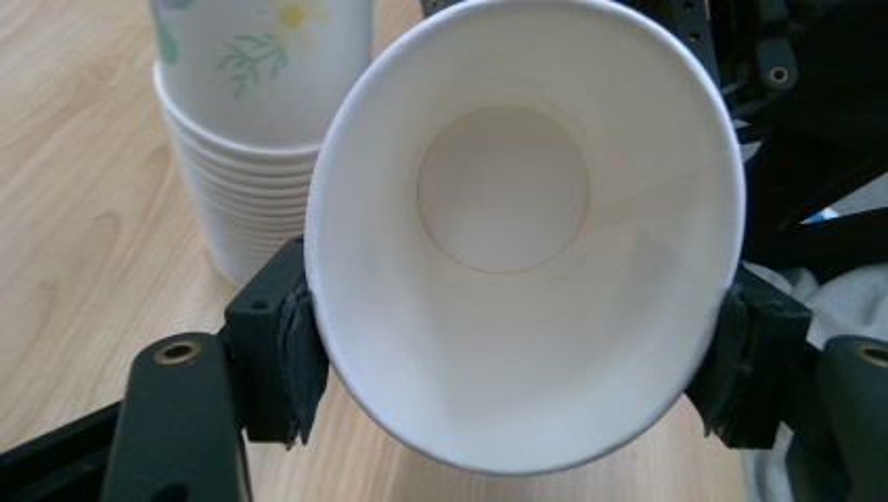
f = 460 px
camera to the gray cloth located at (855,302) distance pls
0.289 metres

